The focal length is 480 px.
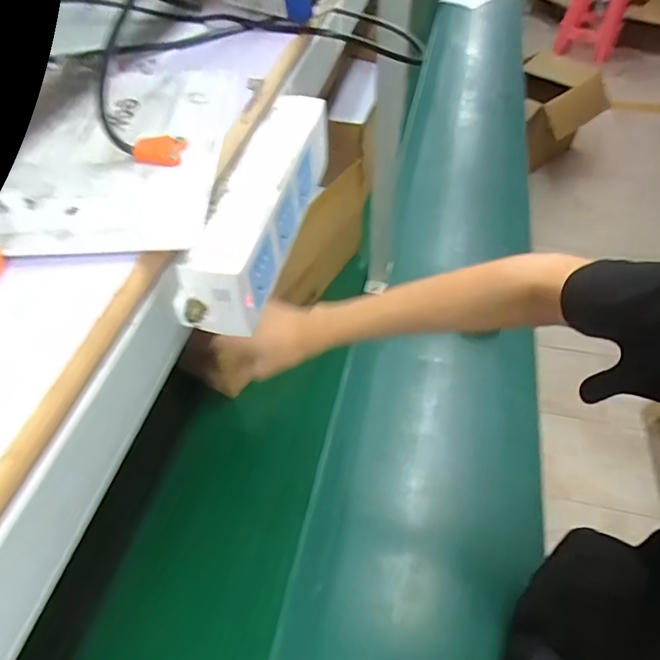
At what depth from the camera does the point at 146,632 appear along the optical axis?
0.905 m

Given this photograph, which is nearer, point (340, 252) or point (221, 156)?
point (221, 156)

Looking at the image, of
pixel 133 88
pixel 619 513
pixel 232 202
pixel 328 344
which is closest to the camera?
pixel 232 202

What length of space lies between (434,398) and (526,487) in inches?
7.93

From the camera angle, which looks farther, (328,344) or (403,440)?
(403,440)

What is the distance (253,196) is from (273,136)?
5.8 cm

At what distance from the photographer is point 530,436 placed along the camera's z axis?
0.791m

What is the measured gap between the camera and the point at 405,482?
0.764 metres

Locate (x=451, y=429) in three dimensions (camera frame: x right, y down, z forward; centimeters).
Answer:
(20.9, 17.2, 82.0)

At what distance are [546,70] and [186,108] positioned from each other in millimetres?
2758

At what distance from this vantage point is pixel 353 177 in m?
0.869

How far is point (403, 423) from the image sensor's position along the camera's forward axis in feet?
2.697

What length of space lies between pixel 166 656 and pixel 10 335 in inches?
38.18

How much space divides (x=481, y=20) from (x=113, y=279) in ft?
7.789

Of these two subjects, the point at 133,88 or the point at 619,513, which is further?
the point at 619,513

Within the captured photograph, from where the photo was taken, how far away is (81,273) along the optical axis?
19.7 centimetres

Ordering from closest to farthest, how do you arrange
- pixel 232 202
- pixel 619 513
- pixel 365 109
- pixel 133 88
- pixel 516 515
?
pixel 232 202
pixel 133 88
pixel 516 515
pixel 365 109
pixel 619 513

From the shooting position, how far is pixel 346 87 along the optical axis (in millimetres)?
1080

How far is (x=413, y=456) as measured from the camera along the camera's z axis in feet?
2.589

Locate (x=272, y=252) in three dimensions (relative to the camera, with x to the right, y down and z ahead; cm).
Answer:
(-3.2, -4.3, 26.3)

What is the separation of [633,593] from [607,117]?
256.7 centimetres

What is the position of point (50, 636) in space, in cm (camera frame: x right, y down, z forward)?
(-47.9, 52.4, 81.4)

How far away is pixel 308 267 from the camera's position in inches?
37.21
